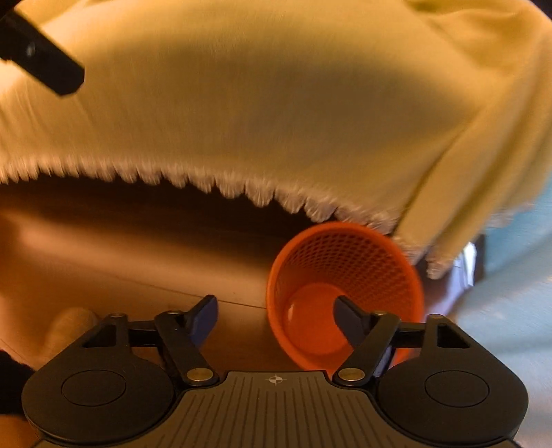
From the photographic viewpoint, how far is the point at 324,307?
0.423 m

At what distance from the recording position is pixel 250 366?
392 mm

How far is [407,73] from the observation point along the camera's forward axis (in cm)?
18.5

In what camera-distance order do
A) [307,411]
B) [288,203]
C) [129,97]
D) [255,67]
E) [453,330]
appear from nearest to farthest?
[307,411] → [453,330] → [255,67] → [129,97] → [288,203]

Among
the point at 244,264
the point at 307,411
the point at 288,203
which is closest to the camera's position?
the point at 307,411

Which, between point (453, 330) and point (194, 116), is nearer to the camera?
point (453, 330)

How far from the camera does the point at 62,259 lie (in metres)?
0.428

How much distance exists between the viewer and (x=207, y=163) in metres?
0.361

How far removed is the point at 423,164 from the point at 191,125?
0.980 feet

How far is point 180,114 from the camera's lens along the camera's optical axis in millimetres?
285

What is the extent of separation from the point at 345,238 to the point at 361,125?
15.0 centimetres

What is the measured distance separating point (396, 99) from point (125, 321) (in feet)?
0.915

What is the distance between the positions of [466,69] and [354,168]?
190mm

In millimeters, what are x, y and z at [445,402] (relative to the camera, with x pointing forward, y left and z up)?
(41, -38, -38)

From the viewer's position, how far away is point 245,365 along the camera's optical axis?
392mm

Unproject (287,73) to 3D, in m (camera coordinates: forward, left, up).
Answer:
(0.216, -0.008, 0.165)

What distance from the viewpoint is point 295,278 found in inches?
15.92

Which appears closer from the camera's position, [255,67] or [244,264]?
[255,67]

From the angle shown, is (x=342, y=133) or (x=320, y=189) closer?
(x=342, y=133)

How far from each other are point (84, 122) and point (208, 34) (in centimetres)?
28.8

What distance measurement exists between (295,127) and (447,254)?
11.26 inches

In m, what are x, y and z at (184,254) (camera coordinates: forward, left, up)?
(0.458, 0.177, -0.027)

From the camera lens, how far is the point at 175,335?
0.238ft
